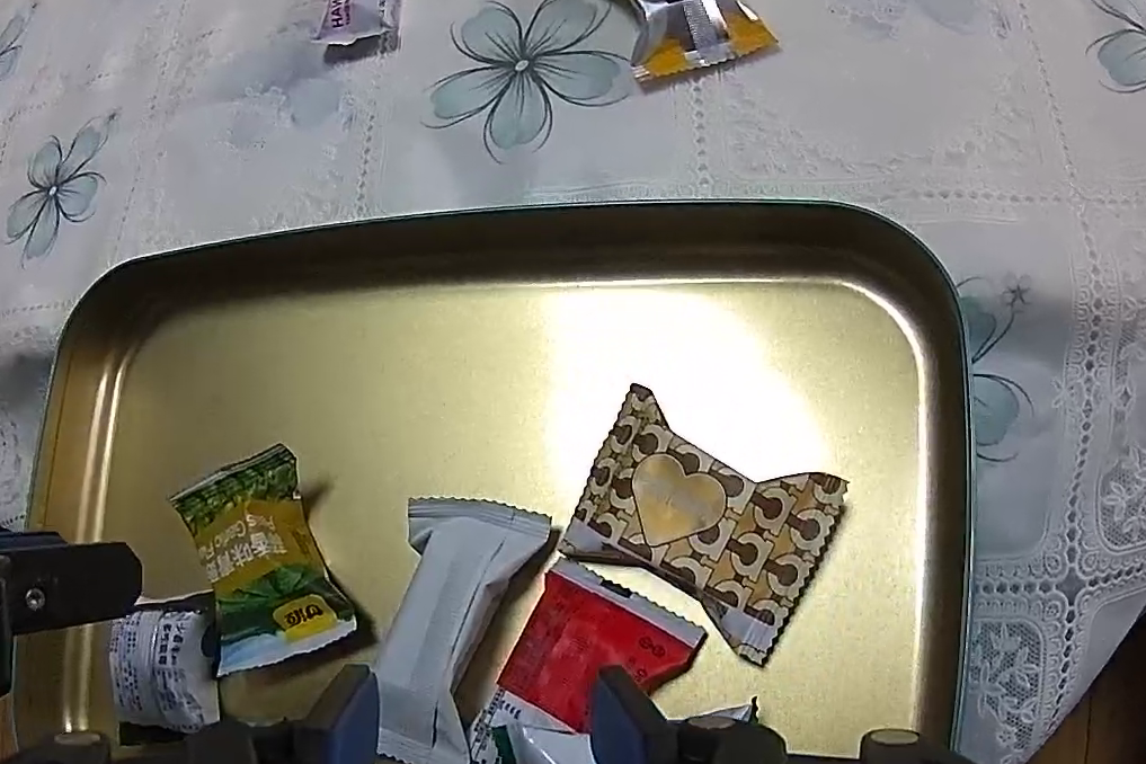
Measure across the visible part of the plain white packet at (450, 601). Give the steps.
Actual size: about 8.2 cm
Edge pixels: (394, 760), (487, 500)
Size in pixels = sqrt((487 - 394)^2 + (760 - 500)^2) = 276 px
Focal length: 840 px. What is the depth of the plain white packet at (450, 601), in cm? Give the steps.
Distance from the camera = focal length * actual size / size in pixels = 840 * 8.2 / 276 = 25.0 cm
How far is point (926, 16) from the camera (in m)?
0.238
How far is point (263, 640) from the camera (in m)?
0.265
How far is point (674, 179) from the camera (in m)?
0.260
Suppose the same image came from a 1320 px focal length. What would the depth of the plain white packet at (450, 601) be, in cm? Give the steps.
Distance from the camera = focal length * actual size / size in pixels = 1320 * 8.2 / 276 = 39.2 cm
